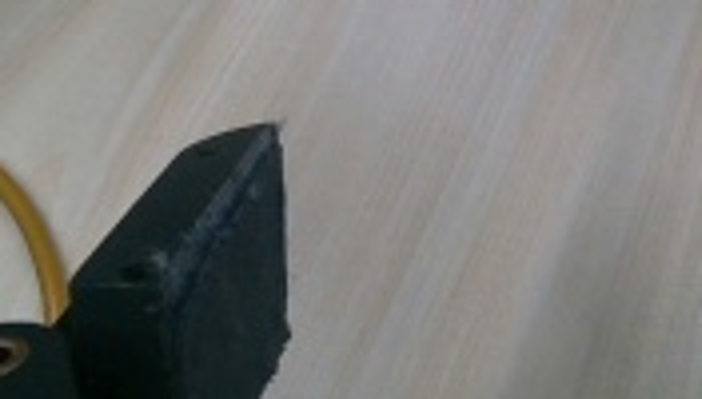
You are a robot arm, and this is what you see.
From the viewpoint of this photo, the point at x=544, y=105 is twenty centimetres away.
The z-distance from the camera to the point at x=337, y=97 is twenty-one centimetres.
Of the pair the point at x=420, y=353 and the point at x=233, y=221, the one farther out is the point at x=420, y=353.
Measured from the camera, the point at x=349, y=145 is twenty centimetres away.
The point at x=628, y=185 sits nineteen centimetres from the camera.
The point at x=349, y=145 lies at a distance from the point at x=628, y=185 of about six centimetres.
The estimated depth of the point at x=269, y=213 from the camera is ten centimetres.
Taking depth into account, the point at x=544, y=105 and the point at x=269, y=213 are eleven centimetres apart.
